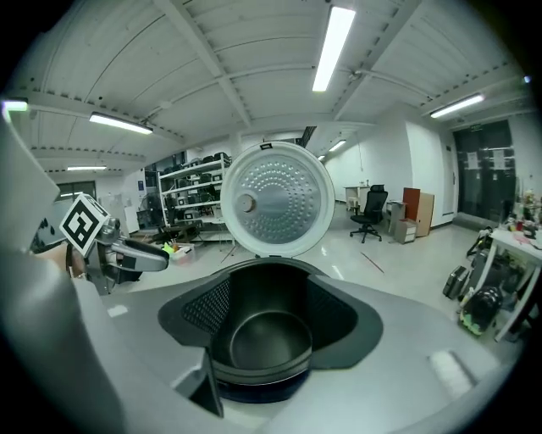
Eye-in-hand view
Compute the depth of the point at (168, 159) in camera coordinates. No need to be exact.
Roughly 13 ft.
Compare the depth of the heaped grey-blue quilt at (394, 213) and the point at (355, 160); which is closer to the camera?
No heaped grey-blue quilt in view.
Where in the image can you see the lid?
(273, 199)
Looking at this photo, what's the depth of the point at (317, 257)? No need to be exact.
Roughly 6 ft.
